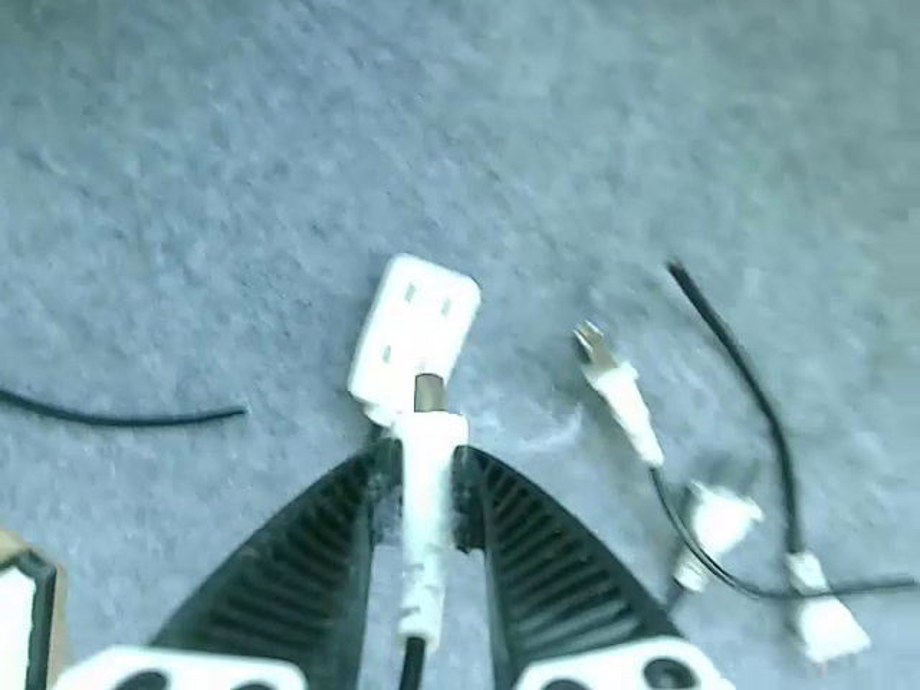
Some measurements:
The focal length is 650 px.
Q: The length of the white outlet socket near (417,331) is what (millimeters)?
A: Somewhere around 50 millimeters.
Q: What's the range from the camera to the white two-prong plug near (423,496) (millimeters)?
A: Somewhere near 125 millimeters.
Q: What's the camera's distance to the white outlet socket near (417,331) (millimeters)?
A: Its depth is about 210 millimeters.
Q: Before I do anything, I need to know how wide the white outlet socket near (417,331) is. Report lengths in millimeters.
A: I'd put it at 32 millimeters.
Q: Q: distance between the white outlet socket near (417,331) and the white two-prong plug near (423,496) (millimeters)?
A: About 91 millimeters.
